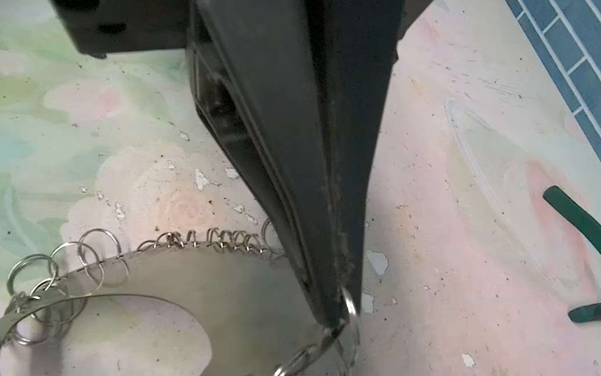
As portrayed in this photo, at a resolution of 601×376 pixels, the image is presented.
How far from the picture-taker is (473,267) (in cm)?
33.7

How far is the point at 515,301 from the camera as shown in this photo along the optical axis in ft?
1.10

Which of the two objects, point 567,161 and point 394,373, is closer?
point 394,373

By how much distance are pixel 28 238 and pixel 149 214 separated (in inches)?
2.38

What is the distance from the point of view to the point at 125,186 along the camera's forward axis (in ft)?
0.85

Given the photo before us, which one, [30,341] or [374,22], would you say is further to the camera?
[30,341]

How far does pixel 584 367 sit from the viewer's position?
325mm

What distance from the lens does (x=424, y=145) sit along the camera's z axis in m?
0.40

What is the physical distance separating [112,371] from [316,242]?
16.7 centimetres

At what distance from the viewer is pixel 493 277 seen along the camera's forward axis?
1.113 feet

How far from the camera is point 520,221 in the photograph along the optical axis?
1.309 feet

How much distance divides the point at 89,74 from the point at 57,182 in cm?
8.4

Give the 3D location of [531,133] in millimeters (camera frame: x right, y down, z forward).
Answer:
(313, -68, 503)

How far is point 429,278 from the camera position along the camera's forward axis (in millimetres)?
312

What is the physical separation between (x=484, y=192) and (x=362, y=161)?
35.6 centimetres

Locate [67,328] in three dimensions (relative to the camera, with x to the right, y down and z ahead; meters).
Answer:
(-0.117, 0.068, 0.209)

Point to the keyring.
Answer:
(47, 321)

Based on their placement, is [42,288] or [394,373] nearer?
[42,288]
